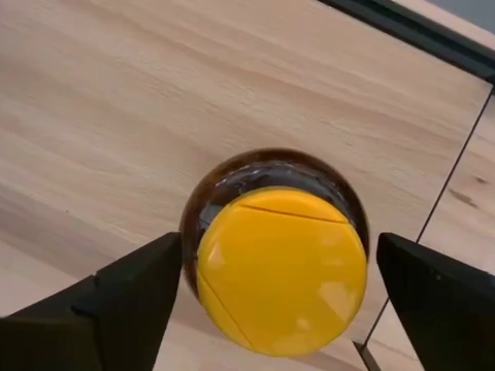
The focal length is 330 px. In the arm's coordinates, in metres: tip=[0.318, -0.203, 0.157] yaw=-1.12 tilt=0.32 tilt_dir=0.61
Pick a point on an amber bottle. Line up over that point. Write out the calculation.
Amber bottle: pixel (275, 257)
Spot straight below the gripper: (284, 244)
Error right in the picture ≈ -0.003 m
Error up in the picture ≈ 0.001 m
Picture right, in the arm's axes = (cos(yaw), sin(yaw)) = (cos(-1.12), sin(-1.12)) = (0.436, -0.900)
Picture up, in the arm's axes = (-sin(yaw), cos(yaw)) = (0.900, 0.436)
Move = error right × picture right + error up × picture up = -0.003 × (0.436, -0.900) + 0.001 × (0.900, 0.436) = (0.000, 0.003) m
Target = tip + move = (0.318, -0.203) + (0.000, 0.003) = (0.318, -0.200) m
Distance to move = √(0.000² + 0.003²) = 0.003 m
Lined up before the move (within 0.02 m)? 0.003 < 0.02, so yes
